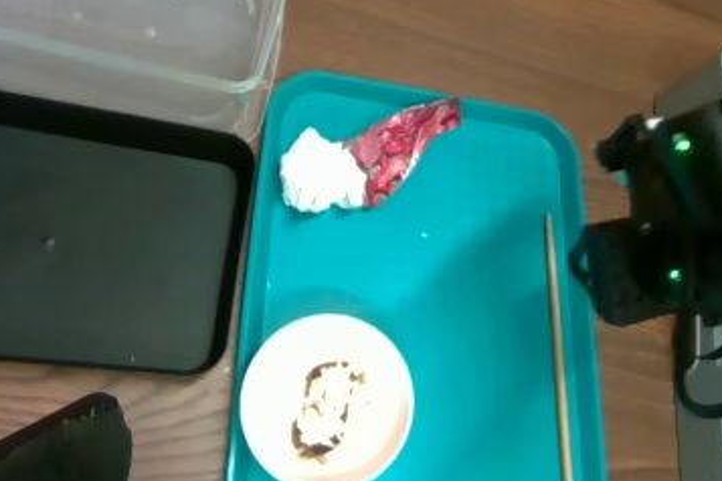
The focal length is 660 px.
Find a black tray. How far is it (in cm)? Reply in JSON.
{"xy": [23, 223], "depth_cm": 47.2}
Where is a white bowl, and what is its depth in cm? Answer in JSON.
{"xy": [324, 338], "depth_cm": 48.2}
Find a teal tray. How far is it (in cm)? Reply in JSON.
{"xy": [427, 265], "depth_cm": 57.0}
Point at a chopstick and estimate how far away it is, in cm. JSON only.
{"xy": [553, 263], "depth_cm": 61.4}
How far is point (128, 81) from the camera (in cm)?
45.2
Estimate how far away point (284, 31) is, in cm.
60.5
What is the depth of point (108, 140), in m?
0.507
